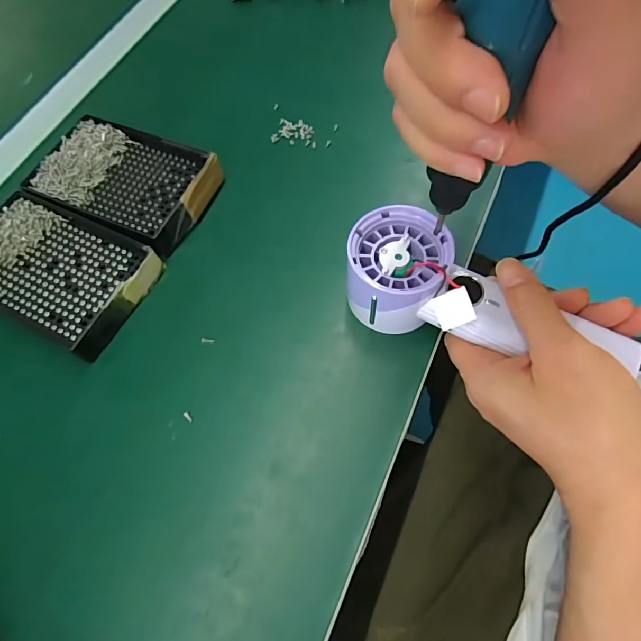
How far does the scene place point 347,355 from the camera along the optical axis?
28.9 centimetres

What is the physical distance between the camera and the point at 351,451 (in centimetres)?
25.9

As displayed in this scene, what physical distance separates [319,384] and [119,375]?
0.135 meters

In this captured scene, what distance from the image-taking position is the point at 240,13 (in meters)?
0.459

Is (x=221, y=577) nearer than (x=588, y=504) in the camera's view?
No

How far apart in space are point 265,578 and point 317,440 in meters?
0.080

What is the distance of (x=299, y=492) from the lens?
24.9 centimetres

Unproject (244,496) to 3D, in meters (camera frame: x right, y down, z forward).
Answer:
(-0.046, 0.105, 0.253)

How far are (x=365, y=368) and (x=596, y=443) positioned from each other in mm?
135

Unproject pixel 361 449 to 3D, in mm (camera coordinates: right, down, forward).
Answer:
(25, 79, 260)

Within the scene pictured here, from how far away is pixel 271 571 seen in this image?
0.762 ft

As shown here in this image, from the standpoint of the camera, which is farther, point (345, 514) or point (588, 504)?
point (345, 514)

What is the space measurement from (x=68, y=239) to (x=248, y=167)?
0.155 metres

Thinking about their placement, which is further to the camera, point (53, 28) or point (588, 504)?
point (53, 28)

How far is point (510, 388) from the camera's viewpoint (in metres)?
0.218

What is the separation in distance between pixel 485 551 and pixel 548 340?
8.79 inches

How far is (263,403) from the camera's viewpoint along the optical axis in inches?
10.98

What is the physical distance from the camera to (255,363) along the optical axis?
29.0cm

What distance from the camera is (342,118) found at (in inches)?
14.85

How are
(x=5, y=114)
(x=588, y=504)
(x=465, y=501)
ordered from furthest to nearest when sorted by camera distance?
(x=5, y=114) → (x=465, y=501) → (x=588, y=504)

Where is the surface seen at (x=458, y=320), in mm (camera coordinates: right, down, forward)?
(79, 0, 240)

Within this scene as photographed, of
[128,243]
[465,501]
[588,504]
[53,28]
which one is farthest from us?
[53,28]
